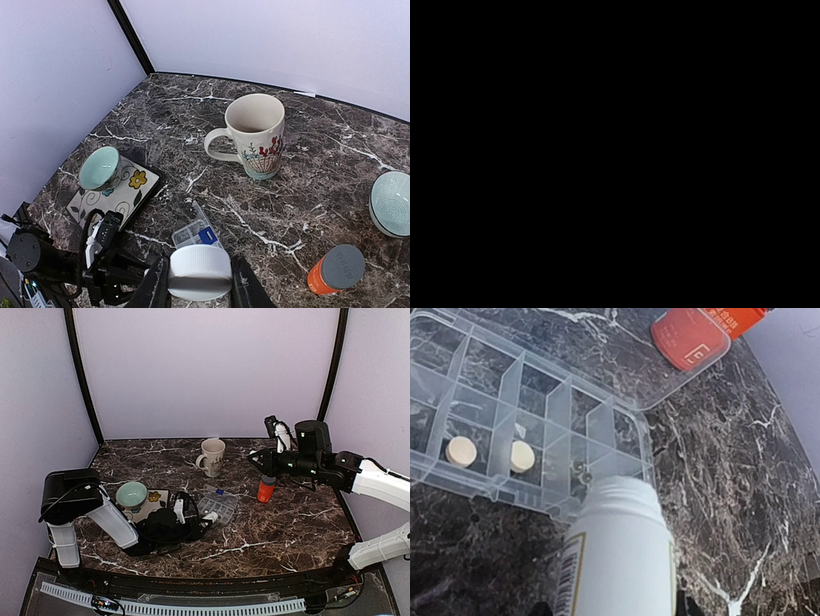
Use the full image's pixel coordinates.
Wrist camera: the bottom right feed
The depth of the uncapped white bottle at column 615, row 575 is 3.3 in.
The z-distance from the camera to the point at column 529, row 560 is 5.1 in.
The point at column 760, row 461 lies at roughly 13.7 in from the camera.
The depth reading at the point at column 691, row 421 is 10.7 in.
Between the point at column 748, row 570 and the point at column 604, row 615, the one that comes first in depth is the point at column 604, row 615.
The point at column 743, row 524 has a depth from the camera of 10.4 in.
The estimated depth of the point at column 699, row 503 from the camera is 9.0 in.
